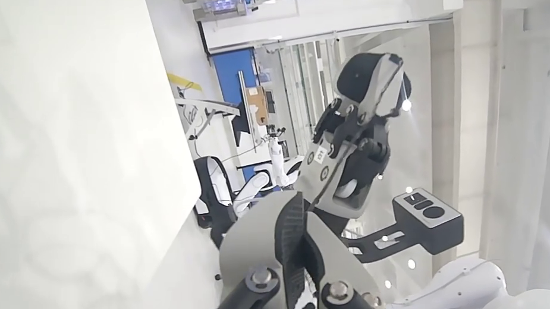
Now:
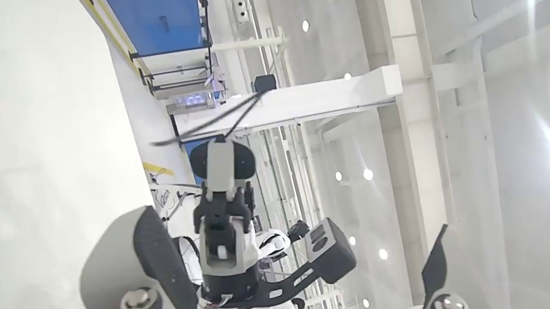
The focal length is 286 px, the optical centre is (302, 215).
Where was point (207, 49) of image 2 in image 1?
out of view
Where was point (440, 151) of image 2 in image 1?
[494, 84]
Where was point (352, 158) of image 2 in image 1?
hidden
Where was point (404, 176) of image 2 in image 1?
[448, 109]
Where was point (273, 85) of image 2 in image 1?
out of view
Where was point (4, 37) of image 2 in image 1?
out of view
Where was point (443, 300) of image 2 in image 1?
moved
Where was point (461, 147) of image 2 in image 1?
[519, 81]
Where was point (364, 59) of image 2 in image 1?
out of view
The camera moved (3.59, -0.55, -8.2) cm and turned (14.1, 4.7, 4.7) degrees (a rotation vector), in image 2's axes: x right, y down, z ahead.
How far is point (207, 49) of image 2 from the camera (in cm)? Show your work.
Same point in image 1: out of view, so can't triangulate
Depth ≈ 408.8 cm
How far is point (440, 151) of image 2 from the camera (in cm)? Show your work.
Same point in image 1: (494, 84)
Lens distortion: too large to triangulate
Depth ≈ 442.9 cm
